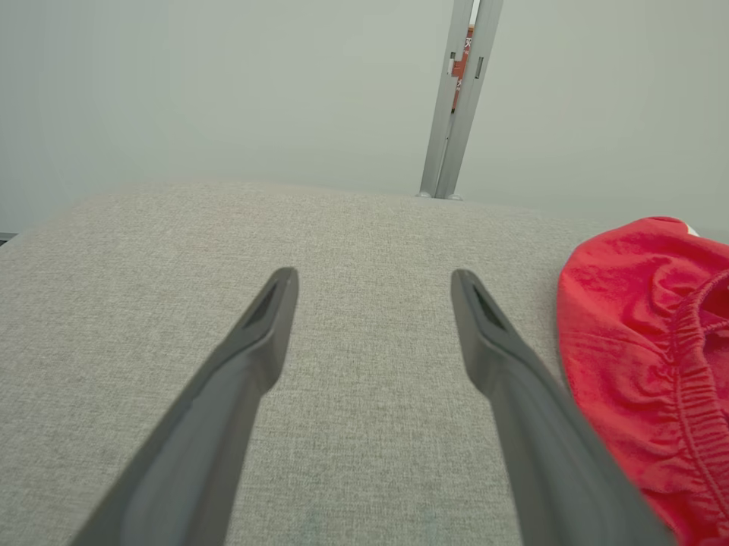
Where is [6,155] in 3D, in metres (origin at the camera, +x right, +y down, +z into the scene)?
(-0.706, -0.232, 0.690)

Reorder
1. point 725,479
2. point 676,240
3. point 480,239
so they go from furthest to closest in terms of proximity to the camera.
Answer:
1. point 480,239
2. point 676,240
3. point 725,479

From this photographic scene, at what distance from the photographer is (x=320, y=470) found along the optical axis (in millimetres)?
175

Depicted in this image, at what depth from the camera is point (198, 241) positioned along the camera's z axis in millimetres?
312

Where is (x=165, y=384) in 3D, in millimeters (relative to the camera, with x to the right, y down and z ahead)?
(-109, 61, 202)

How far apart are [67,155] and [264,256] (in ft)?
2.221

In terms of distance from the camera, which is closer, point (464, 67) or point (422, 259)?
point (422, 259)

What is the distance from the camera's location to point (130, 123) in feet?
2.203

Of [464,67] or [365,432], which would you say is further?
[464,67]

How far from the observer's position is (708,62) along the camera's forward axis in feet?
2.042

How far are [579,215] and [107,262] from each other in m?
0.854

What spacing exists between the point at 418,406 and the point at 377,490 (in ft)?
0.160

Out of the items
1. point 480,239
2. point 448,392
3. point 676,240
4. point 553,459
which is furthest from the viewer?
point 480,239

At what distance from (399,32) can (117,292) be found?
0.587 metres

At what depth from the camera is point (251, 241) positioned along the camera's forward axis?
316 mm

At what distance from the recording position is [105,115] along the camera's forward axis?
0.661 metres

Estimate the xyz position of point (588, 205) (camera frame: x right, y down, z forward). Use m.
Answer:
(0.482, -0.147, 0.788)

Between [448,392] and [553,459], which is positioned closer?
[553,459]

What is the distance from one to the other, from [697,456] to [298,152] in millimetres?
696

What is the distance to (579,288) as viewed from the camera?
258 millimetres

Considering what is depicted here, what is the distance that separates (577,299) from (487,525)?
0.150 meters

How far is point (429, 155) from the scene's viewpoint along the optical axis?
726 mm

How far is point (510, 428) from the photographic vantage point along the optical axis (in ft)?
0.229
